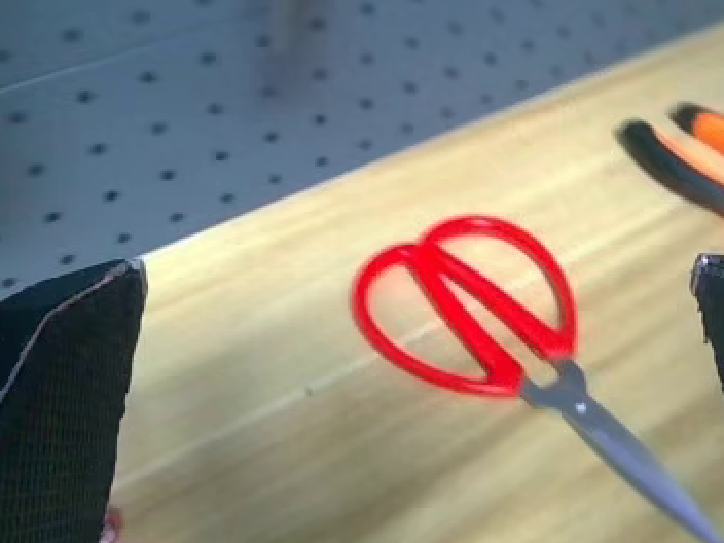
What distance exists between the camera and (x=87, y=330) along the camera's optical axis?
3.39 inches

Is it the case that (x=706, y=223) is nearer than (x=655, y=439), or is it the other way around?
(x=655, y=439)

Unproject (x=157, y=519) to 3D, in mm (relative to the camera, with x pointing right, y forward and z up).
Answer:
(-70, 282, -85)

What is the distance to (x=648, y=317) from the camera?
343 mm

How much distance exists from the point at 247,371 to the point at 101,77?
0.12m

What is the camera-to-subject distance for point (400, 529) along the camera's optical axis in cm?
28.1

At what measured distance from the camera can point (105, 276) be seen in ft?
0.30

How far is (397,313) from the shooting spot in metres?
0.34

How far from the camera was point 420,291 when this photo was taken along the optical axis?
0.35 metres

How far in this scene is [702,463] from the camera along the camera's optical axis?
11.76 inches

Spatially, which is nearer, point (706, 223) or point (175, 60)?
point (175, 60)

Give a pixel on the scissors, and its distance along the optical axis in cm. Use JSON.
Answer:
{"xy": [482, 315], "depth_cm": 34.2}

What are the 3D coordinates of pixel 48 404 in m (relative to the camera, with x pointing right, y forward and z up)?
(-0.029, 0.075, -0.012)

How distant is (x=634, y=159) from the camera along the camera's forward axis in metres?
0.41

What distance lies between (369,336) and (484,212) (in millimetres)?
94

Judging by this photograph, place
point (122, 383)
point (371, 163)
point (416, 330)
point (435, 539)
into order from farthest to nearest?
1. point (371, 163)
2. point (416, 330)
3. point (435, 539)
4. point (122, 383)

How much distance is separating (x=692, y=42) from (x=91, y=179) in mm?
357

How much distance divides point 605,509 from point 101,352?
0.783ft
